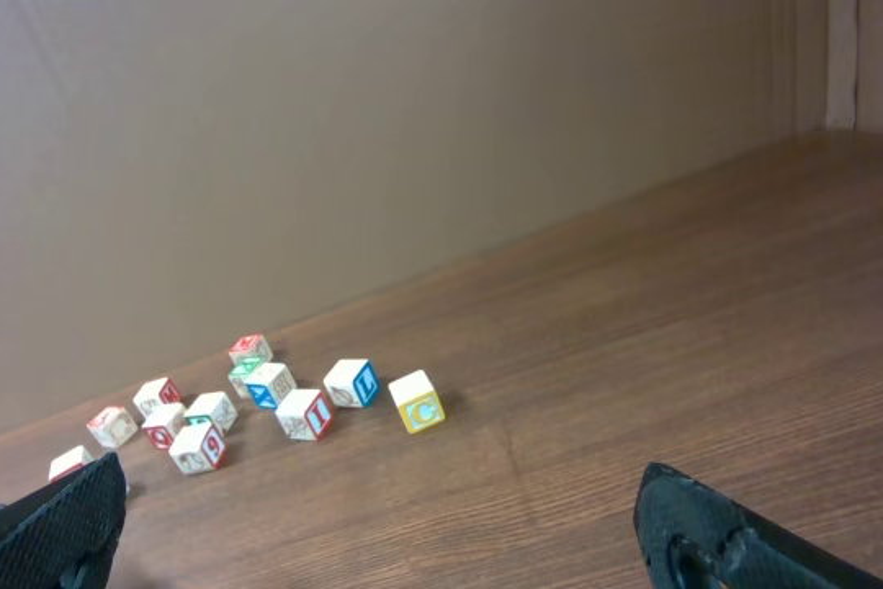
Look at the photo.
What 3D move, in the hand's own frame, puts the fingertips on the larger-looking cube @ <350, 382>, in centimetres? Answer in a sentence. Shift 2.7 cm to the left, 17.5 cm down and 29.3 cm forward.
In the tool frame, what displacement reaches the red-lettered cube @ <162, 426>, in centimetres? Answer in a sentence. It's 20.2 cm to the left, 24.0 cm down and 31.7 cm forward.
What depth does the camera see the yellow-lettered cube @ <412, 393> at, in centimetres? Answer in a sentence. The yellow-lettered cube @ <412, 393> appears at a camera distance of 38.5 cm.
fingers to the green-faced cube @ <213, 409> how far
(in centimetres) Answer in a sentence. The distance from the fingertips to the green-faced cube @ <213, 409> is 41.5 cm.
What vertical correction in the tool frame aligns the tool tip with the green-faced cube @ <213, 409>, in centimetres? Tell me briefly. Shift 22.1 cm down.
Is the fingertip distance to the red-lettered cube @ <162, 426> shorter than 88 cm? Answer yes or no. Yes.
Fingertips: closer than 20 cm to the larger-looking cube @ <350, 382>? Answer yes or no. No.
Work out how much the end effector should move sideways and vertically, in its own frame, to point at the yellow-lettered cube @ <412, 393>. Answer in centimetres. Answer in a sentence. The gripper should go 2.1 cm to the right and 15.5 cm down.
